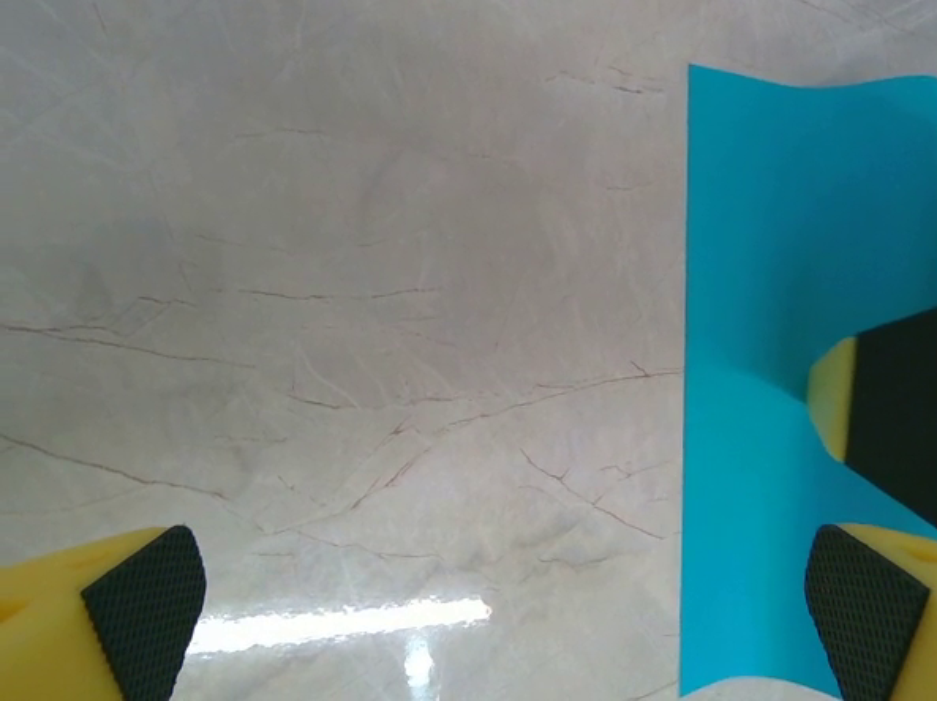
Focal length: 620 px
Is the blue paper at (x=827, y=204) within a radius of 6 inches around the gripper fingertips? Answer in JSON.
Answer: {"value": false}
